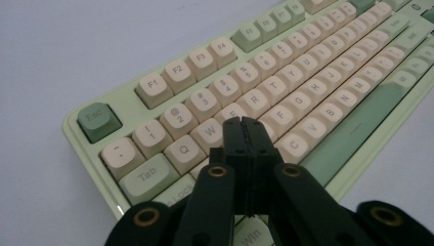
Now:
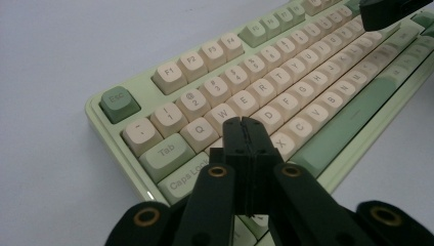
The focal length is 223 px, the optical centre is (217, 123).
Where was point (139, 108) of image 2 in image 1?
[120, 124]
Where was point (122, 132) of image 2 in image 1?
[100, 153]
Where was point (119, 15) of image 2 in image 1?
[106, 15]
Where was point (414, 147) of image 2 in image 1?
[419, 160]
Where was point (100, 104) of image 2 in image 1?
[78, 121]
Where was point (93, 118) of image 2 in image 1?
[70, 137]
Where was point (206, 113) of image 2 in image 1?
[192, 130]
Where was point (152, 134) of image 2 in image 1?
[131, 157]
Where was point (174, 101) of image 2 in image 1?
[157, 118]
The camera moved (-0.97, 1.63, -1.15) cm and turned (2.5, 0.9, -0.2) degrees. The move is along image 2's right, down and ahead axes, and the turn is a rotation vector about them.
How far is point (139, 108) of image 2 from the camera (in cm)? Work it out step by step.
Match in image 1: (120, 124)
Lens distortion: small
Corrected for the turn = (120, 124) rotated by (-2.5, -0.9, 0.2) degrees = (116, 133)
Disparity in y = 133 - 108 = 25 px
Pixels from centre = 133 - 123 = 10 px
Depth = (focal length × move down - pixels from centre × move ahead) / disparity = (223 × 1.63 - 10 × (-1.15)) / 25 = (363.49 - (-11.5)) / 25 = 374.99 / 25 = 15.0 cm
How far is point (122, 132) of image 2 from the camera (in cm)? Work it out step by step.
Match in image 1: (100, 153)
Lens distortion: small
Corrected for the turn = (100, 153) rotated by (-2.5, -0.9, 0.2) degrees = (95, 163)
Disparity in y = 163 - 132 = 31 px
Pixels from centre = 163 - 123 = 40 px
Depth = (focal length × move down - pixels from centre × move ahead) / disparity = (223 × 1.63 - 40 × (-1.15)) / 31 = (363.49 - (-46)) / 31 = 409.49 / 31 = 13.2 cm
